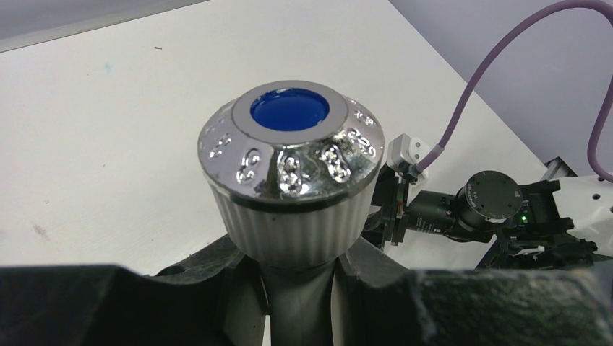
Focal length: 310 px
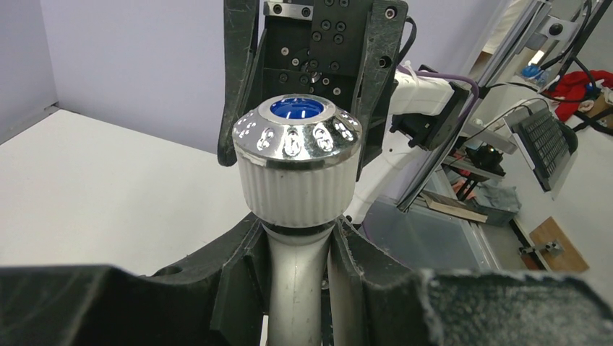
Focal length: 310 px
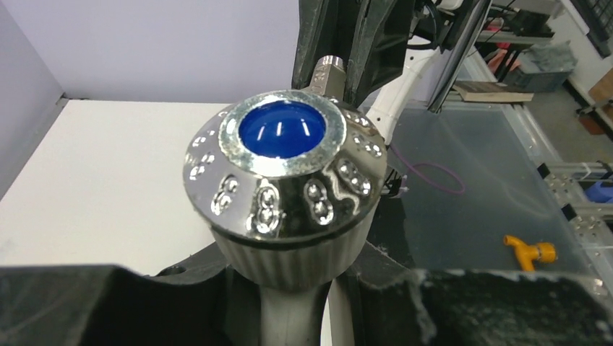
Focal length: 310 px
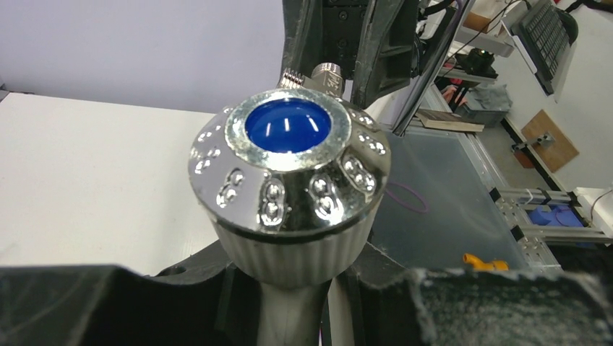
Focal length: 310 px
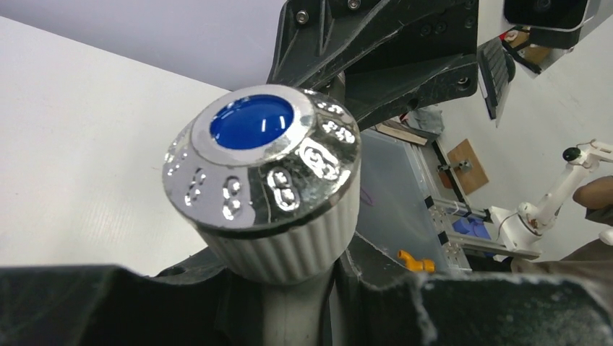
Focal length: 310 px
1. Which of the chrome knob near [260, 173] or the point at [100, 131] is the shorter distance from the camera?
It looks like the chrome knob near [260, 173] is nearer.
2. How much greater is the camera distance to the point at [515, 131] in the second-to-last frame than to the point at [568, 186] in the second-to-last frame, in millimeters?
Close to 387 millimeters.
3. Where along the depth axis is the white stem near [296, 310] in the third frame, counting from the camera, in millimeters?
Depth: 84 millimeters.
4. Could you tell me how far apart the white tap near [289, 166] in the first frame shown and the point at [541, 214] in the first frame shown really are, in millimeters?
It's about 402 millimeters.
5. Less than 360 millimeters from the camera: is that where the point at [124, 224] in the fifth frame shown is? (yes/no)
No
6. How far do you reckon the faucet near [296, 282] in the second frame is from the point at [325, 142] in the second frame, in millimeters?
54 millimeters or so.
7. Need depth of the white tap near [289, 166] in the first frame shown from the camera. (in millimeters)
Roughly 63 millimeters from the viewpoint.
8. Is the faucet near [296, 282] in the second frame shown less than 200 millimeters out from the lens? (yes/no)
Yes
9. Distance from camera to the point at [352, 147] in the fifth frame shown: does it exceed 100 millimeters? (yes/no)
No
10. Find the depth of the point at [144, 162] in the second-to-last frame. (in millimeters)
Estimated at 672 millimeters.
